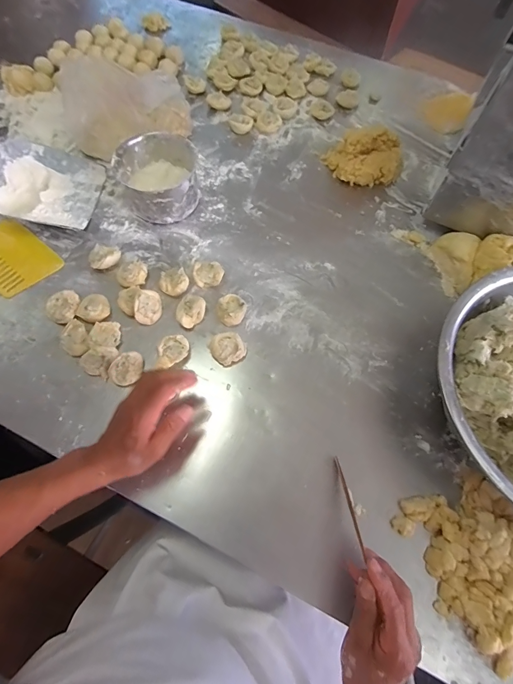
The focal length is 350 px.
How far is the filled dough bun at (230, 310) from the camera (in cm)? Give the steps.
Endpoints: (231, 293), (231, 326)
Real size ≈ 5.7 cm
Size in pixels = 326 − 293 = 33 px
Depth = focal length × real size / size in pixels = 350 × 5.7 / 33 = 60.5 cm
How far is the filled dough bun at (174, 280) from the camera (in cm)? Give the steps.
Endpoints: (159, 282), (189, 282)
Real size ≈ 5.4 cm
Size in pixels = 189 − 159 = 30 px
Depth = focal length × real size / size in pixels = 350 × 5.4 / 30 = 63.0 cm
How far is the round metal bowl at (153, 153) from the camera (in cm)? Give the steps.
Endpoints: (157, 132), (157, 224)
Real size ≈ 17.8 cm
Size in pixels = 224 − 132 = 92 px
Depth = focal length × real size / size in pixels = 350 × 17.8 / 92 = 67.7 cm
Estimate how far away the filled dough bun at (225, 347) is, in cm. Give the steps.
Endpoints: (208, 349), (247, 349)
Real size ≈ 6.2 cm
Size in pixels = 247 − 208 = 39 px
Depth = focal length × real size / size in pixels = 350 × 6.2 / 39 = 55.6 cm
